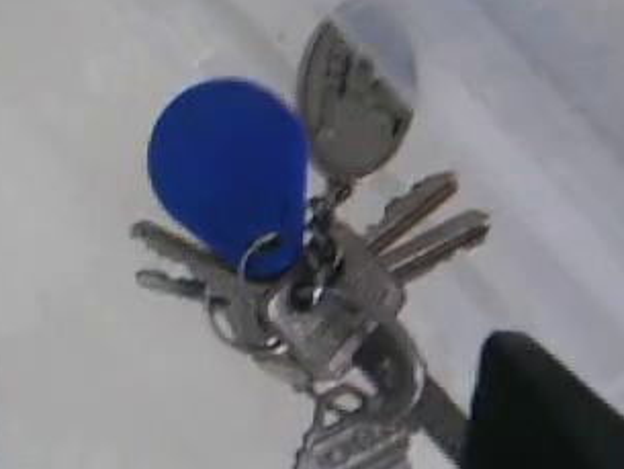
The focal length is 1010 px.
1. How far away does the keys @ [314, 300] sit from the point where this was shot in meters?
about 0.197 metres
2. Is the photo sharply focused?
No, the photo is somewhat blurry and lacks fine detail.
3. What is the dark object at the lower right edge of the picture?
It appears to be part of the gripper that carries the camera.
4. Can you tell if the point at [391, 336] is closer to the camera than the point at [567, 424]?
no
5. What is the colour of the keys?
Silver-grey
